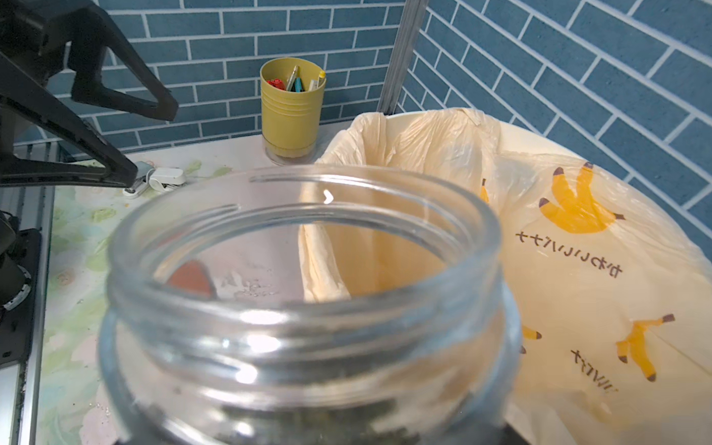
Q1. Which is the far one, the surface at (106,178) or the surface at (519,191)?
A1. The surface at (519,191)

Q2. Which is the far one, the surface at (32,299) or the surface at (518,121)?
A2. The surface at (518,121)

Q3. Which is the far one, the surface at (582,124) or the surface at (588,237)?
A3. The surface at (582,124)

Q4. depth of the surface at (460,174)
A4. About 337 millimetres

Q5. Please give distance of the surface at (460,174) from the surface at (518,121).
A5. About 346 millimetres

